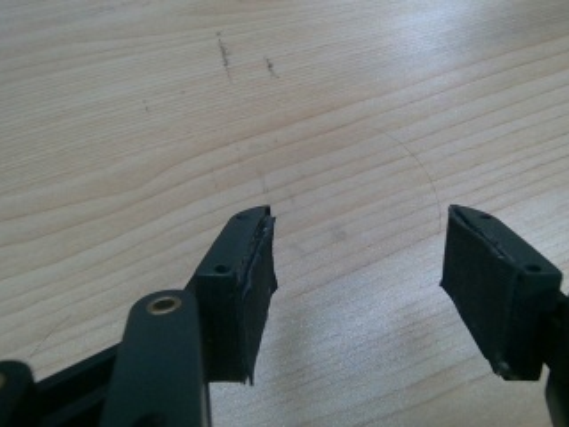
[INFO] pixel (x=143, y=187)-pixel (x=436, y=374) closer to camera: pixel (x=436, y=374)
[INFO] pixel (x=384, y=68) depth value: 18.7 cm
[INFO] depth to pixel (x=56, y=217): 16.9 cm
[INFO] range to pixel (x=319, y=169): 16.2 cm
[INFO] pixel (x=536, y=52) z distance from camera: 18.0 cm
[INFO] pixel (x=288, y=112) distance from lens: 18.1 cm
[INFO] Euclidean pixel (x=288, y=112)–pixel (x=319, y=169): 3.6 cm
